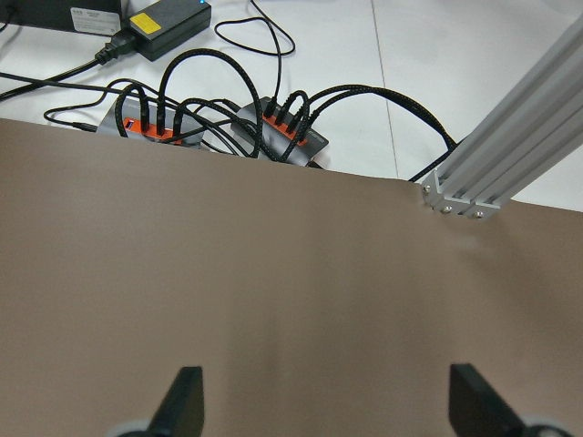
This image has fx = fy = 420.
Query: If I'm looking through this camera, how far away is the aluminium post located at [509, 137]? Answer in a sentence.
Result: Seen from the camera, the aluminium post located at [509, 137] lies at a depth of 31.2 cm.
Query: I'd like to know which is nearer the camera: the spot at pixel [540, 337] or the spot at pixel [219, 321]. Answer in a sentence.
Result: When the spot at pixel [540, 337] and the spot at pixel [219, 321] are compared by distance to the camera, the closer is the spot at pixel [219, 321].
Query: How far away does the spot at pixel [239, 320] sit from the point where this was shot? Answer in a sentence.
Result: The spot at pixel [239, 320] lies at roughly 29.8 cm from the camera.
